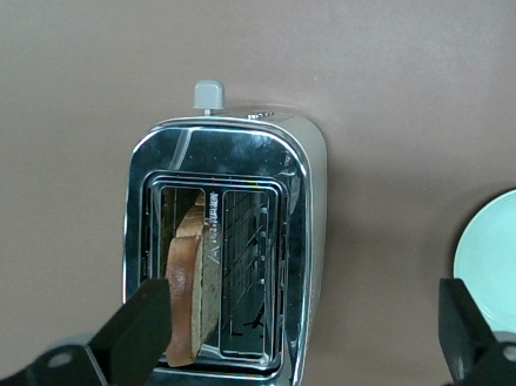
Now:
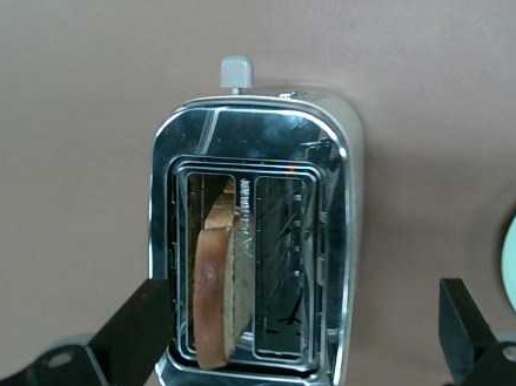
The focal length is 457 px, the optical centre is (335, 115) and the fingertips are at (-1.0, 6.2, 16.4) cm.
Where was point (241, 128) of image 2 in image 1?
[211, 146]
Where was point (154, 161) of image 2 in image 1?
[130, 175]
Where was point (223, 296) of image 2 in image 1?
[192, 299]
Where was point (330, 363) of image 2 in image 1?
[291, 362]
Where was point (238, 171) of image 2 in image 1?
[207, 185]
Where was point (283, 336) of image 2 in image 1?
[248, 338]
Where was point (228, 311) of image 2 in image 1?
[196, 313]
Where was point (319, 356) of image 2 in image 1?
[279, 355]
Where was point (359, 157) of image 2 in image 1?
[321, 173]
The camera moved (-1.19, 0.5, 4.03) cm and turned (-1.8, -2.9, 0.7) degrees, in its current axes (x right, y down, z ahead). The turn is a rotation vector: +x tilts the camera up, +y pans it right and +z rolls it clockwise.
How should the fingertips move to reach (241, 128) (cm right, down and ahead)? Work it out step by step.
In image 1: (211, 146)
Lens distortion: small
Corrected for the turn = (211, 146) rotated by (1.8, 2.9, -0.7) degrees = (236, 133)
Shift in x = 236 − 241 = -5 px, too small to triangulate
Estimated depth ≈ 32.3 cm
Right of the camera = (x − centre x) × depth / focal length = (241 − 335) × 32.3 / 457 = -6.6 cm
Down from the camera = (y − centre y) × depth / focal length = (128 − 115) × 32.3 / 457 = 0.9 cm
Offset = (right, down, depth) − fingertips = (-6.6, 0.9, 32.3) − (-1.0, 6.2, 16.4) = (-5.6, -5.3, 15.9) cm
Would the fingertips close on that exact spot? no
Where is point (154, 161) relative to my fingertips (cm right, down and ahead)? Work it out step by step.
In image 1: (130, 175)
Lens distortion: small
Corrected for the turn = (130, 175) rotated by (1.8, 2.9, -0.7) degrees = (159, 162)
Shift in x = 159 − 154 = 5 px, too small to triangulate
Estimated depth ≈ 33.5 cm
Right of the camera = (x − centre x) × depth / focal length = (154 − 335) × 33.5 / 457 = -13.3 cm
Down from the camera = (y − centre y) × depth / focal length = (161 − 115) × 33.5 / 457 = 3.4 cm
Offset = (right, down, depth) − fingertips = (-13.3, 3.4, 33.5) − (-1.0, 6.2, 16.4) = (-12.3, -2.8, 17.1) cm
Would the fingertips close on that exact spot? no
